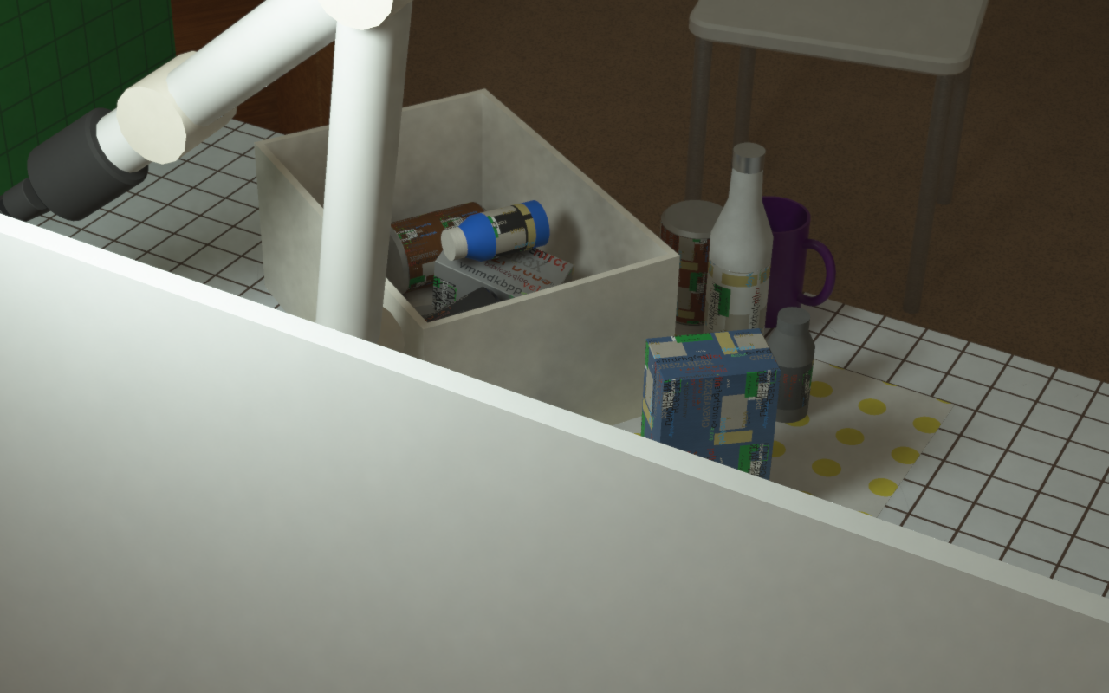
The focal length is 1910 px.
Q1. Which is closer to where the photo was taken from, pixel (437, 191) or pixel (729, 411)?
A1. pixel (729, 411)

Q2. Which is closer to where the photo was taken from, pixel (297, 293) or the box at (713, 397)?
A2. box at (713, 397)

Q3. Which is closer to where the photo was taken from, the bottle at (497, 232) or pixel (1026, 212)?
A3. bottle at (497, 232)

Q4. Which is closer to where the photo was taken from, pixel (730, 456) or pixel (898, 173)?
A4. pixel (730, 456)

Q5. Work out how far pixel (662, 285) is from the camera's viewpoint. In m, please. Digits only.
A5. 1.75

